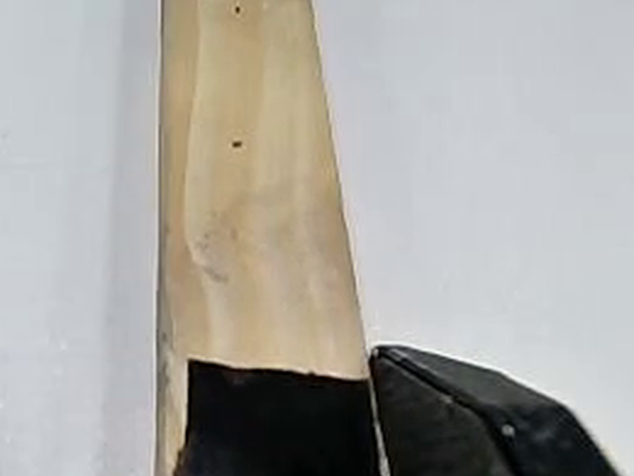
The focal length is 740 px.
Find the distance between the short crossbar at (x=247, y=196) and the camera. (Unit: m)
It's roughly 0.110 m from the lens.
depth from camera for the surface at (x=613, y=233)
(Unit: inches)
The depth is 5.4 in.
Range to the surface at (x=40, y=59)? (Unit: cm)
That's 12.9 cm.
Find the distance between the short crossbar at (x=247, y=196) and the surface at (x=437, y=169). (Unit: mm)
About 39 mm.
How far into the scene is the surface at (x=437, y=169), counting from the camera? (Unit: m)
0.133 m or so.
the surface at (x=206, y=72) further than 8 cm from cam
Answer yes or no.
Yes.
